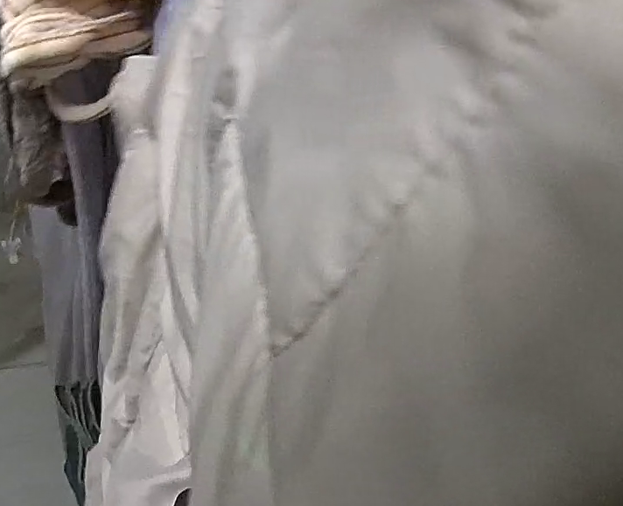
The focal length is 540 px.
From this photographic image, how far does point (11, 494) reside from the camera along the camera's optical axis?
5.872 feet

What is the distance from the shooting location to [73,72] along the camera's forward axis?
481 millimetres

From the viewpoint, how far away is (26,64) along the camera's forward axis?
1.346ft

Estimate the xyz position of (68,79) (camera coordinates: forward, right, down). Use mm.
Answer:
(482, -239, -178)

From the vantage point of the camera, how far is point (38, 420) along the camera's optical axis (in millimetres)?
2059

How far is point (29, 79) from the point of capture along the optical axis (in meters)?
0.444

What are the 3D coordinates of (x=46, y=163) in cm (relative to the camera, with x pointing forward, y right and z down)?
(54.4, -29.1, -10.5)

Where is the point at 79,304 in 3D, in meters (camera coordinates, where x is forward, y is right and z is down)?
(0.819, -0.377, 0.077)

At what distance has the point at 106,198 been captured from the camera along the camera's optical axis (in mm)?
638

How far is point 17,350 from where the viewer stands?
2.167 metres

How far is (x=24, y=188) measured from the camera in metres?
0.557

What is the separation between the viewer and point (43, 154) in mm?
532
